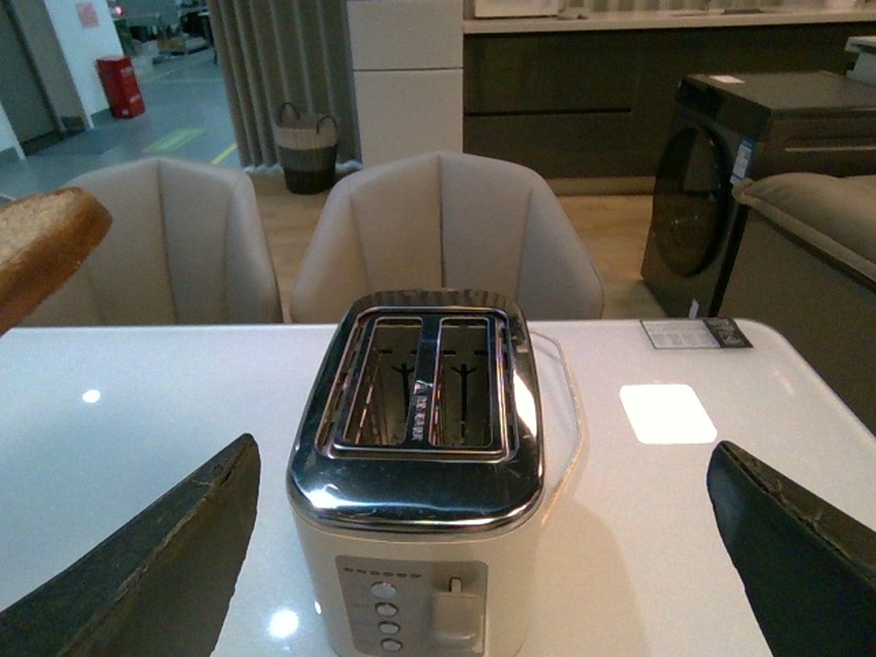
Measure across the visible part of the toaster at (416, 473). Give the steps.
True size ≈ 14.3 cm
Edges: (288, 473), (542, 473)
Size in pixels = 542 - 288 = 254 px
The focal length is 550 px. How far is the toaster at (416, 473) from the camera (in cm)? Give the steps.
Depth = focal length × true size / size in pixels = 550 × 14.3 / 254 = 31.0 cm
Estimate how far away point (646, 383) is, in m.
0.667
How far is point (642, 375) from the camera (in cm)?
68.0
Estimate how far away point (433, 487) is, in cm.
29.3
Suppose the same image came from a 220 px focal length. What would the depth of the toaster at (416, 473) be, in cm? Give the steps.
Depth = focal length × true size / size in pixels = 220 × 14.3 / 254 = 12.4 cm
